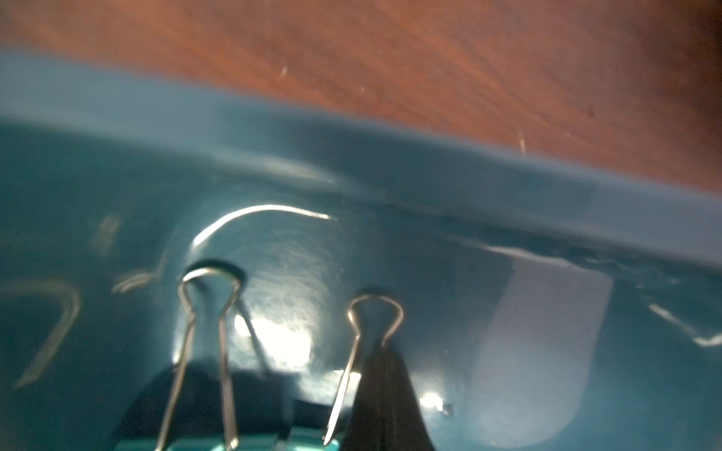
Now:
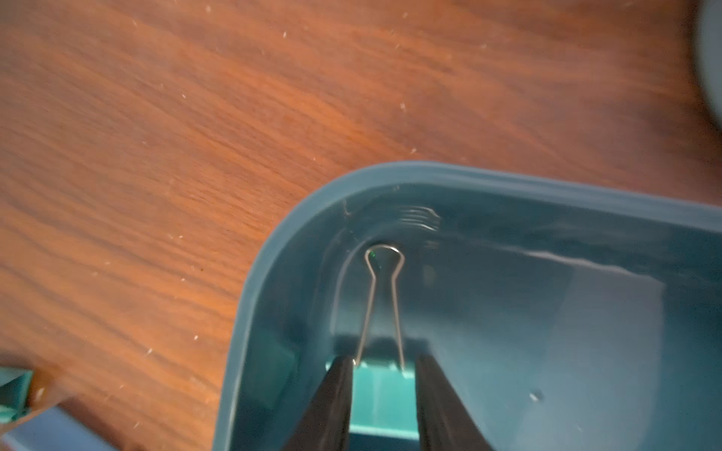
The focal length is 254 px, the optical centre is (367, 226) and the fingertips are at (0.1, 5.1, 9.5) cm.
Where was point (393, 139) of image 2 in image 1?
[250, 51]
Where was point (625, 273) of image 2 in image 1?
[571, 267]
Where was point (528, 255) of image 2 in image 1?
[452, 242]
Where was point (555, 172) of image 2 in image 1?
[498, 116]
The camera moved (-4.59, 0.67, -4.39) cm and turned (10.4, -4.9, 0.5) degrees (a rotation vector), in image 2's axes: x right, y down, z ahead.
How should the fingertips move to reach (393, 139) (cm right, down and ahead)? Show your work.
In image 1: (250, 51)
Lens distortion: small
Without the rotation = (250, 51) rotated by (-10.4, 4.9, -0.5) degrees = (284, 117)
Disparity in x = 284 - 393 = -109 px
Pixels from centre = 284 - 367 = -83 px
Depth = (focal length · move right - pixels from centre · move ahead) / disparity = (254 · (-4.59) - (-83) · (-4.39)) / (-109) = (-1165.86 - 364.37) / (-109) = -1530.23 / (-109) = 14.0 cm
Right of the camera ≈ 1.4 cm
Down from the camera ≈ -4.5 cm
From the fingertips = (right, down, depth) - fingertips = (1.4, -4.5, 14.0) - (0.1, 5.1, 9.5) = (1.3, -9.6, 4.5) cm
Between the fingers? no
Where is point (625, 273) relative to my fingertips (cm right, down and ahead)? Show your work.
In image 1: (571, 267)
Lens distortion: small
Without the rotation = (571, 267) rotated by (-10.4, 4.9, -0.5) degrees = (622, 320)
Disparity in y = 320 - 273 = 47 px
Pixels from centre = 320 - 226 = 94 px
Depth = (focal length · move down - pixels from centre · move ahead) / disparity = (254 · 0.67 - 94 · (-4.39)) / 47 = (170.18 - (-412.66)) / 47 = 582.84 / 47 = 12.4 cm
Right of the camera ≈ 12.6 cm
Down from the camera ≈ 2.1 cm
From the fingertips = (right, down, depth) - fingertips = (12.6, 2.1, 12.4) - (0.1, 5.1, 9.5) = (12.5, -3.0, 2.9) cm
Between the fingers? no
